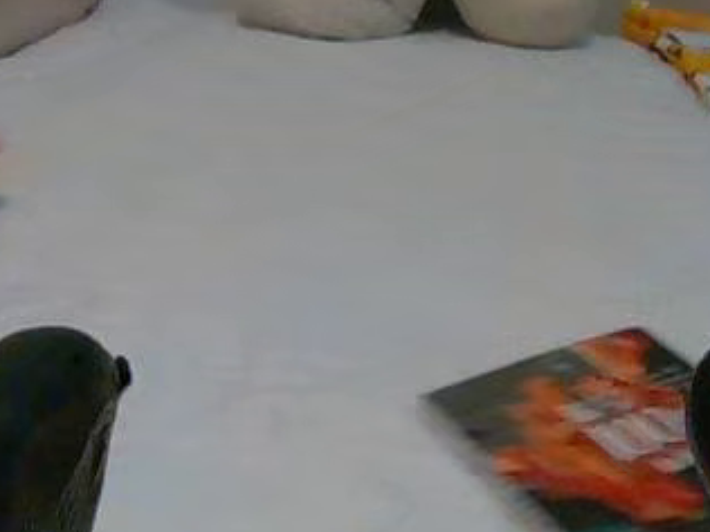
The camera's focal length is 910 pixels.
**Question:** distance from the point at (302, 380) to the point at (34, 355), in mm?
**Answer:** I get 364 mm.

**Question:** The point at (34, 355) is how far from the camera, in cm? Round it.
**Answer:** Roughly 9 cm.

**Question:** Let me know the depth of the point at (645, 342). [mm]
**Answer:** Approximately 479 mm.

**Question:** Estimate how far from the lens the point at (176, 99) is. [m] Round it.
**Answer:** It's 0.88 m away.

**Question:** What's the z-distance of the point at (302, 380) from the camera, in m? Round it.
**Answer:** Approximately 0.45 m.

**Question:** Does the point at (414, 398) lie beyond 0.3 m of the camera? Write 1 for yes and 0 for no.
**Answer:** 1

